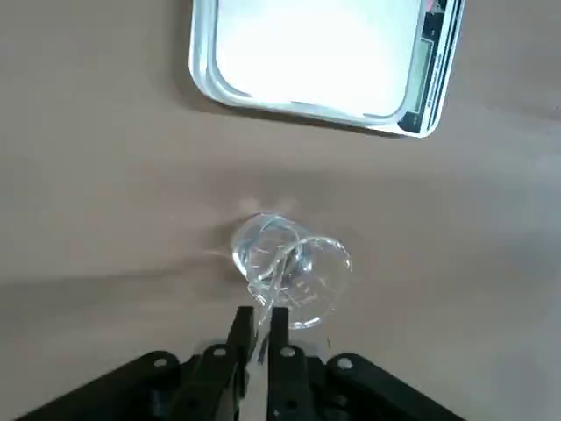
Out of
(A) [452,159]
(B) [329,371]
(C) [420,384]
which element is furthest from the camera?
(C) [420,384]

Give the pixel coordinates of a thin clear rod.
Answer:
[276,272]

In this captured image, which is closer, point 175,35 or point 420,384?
point 175,35

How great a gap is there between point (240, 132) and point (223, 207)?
0.053 meters

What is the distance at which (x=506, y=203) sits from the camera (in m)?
0.377

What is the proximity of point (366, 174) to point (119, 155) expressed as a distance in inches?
7.39

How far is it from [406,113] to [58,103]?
0.234m

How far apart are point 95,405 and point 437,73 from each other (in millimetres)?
295

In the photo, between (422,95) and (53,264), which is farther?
(422,95)

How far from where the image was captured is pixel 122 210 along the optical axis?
21.2 centimetres

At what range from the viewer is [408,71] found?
236 mm

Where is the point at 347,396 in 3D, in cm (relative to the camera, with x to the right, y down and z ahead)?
(1.9, 5.2, 9.7)

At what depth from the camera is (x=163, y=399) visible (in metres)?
0.080

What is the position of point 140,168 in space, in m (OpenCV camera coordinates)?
(-0.088, -0.029, 0.211)

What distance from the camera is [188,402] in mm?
79

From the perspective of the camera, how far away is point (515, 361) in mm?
468

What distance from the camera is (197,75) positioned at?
0.615 feet

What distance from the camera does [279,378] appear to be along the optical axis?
9.2 cm
